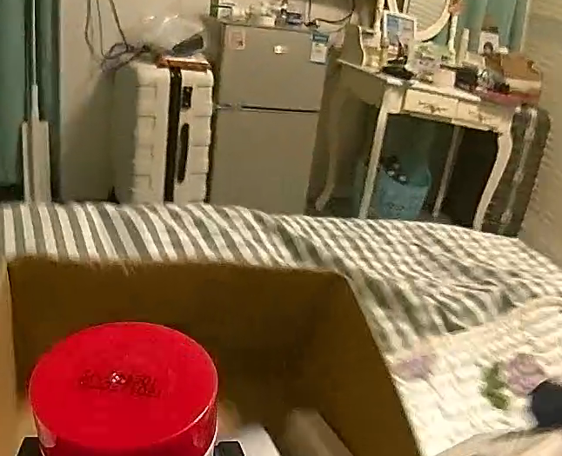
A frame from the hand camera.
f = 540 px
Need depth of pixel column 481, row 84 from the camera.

2145 millimeters

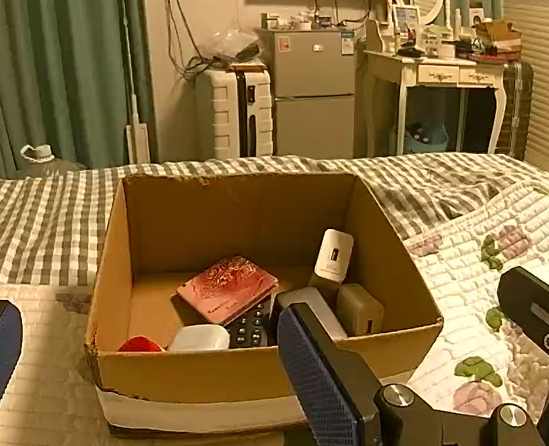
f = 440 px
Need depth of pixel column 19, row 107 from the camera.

1926 millimeters

